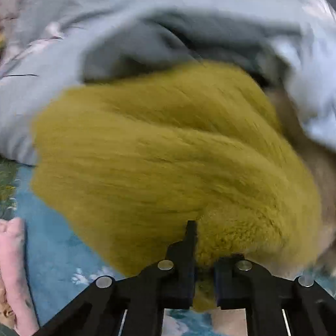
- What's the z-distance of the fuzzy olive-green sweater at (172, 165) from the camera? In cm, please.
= 12.0
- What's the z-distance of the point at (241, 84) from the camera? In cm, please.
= 12.5
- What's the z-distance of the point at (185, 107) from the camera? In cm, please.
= 12.8
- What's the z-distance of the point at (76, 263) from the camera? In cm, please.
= 26.1
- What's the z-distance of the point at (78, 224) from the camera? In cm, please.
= 14.9
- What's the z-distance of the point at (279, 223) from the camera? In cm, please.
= 9.2
